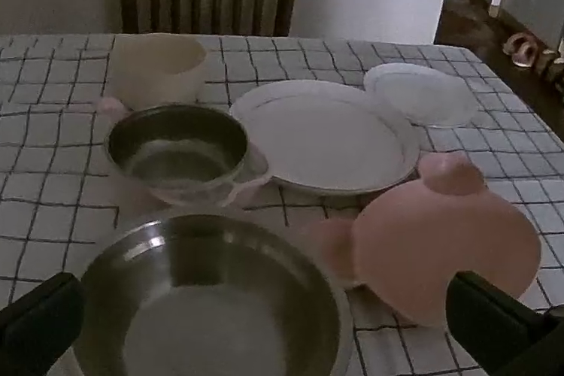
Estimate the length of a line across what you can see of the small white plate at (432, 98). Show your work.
Real size ≈ 15.9 cm
Edges: (366, 78), (477, 112)
Size in the image = √((477 − 366)² + (112 − 78)²) = 116 px
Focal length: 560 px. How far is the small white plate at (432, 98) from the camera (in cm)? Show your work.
Distance = focal length × real size / size in the image = 560 × 15.9 / 116 = 76.8 cm
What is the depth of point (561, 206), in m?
0.57
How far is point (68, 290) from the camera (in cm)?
12.5
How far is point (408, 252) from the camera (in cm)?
48.4
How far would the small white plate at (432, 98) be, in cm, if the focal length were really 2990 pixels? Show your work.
Distance = focal length × real size / size in the image = 2990 × 15.9 / 116 = 409.8 cm
